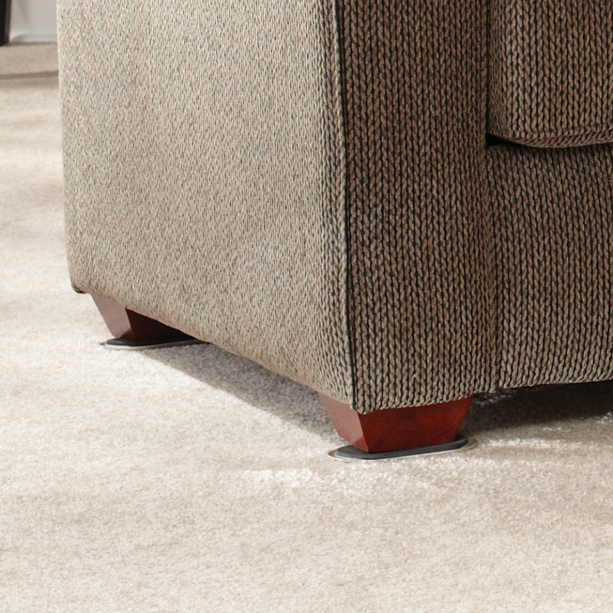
distance from camera to the furniture coaster at (403, 453)? Round it.
8 ft
